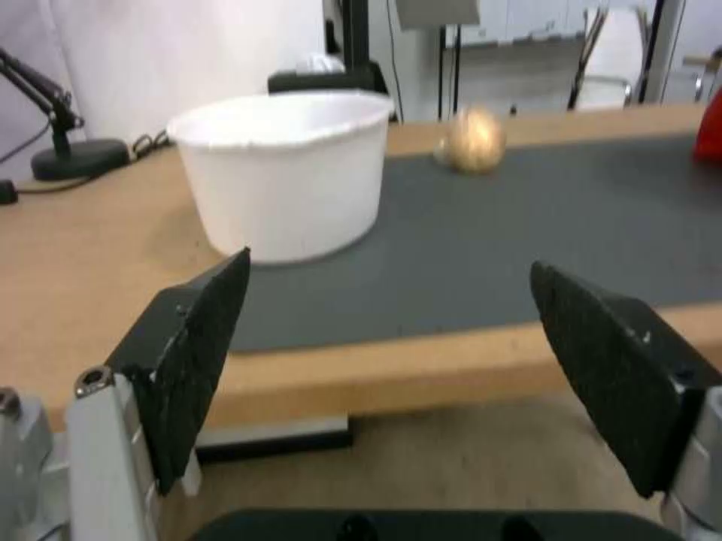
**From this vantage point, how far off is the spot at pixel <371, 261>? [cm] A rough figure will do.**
35

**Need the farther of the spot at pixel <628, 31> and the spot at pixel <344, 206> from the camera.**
spot at pixel <628, 31>

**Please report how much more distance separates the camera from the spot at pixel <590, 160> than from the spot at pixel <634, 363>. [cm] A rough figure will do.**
47

